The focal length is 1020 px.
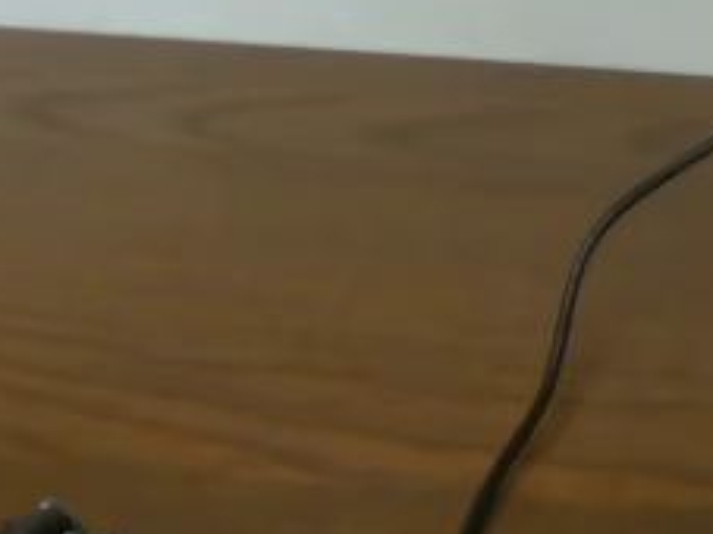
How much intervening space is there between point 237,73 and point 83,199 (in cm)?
14.8

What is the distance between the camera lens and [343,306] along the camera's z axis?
0.415m

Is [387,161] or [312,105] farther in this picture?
[312,105]

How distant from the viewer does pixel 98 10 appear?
0.670 metres

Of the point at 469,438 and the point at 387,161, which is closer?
the point at 469,438

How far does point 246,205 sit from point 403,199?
0.071 m

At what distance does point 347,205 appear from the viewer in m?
0.481

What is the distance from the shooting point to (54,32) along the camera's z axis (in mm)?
684

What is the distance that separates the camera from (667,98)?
556 millimetres

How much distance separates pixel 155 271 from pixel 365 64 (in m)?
0.228

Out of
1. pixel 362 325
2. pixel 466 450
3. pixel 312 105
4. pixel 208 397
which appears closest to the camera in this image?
pixel 466 450

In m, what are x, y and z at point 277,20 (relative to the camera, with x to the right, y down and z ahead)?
(-0.045, -0.152, 0.643)

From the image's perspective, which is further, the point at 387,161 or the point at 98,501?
the point at 387,161

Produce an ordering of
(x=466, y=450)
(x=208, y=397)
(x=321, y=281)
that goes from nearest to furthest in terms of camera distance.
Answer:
(x=466, y=450) < (x=208, y=397) < (x=321, y=281)

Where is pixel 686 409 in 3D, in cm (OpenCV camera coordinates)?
(11.6, 5.1, 34.6)

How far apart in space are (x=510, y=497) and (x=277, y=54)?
1.255 ft

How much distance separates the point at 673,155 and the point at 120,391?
0.286 meters

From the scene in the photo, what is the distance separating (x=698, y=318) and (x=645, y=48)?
258mm

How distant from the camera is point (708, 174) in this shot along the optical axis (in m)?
0.480

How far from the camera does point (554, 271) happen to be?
424mm

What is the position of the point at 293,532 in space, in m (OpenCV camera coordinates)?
(-0.017, 0.080, 0.321)

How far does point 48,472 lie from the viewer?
0.354m

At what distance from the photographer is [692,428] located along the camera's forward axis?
0.338m
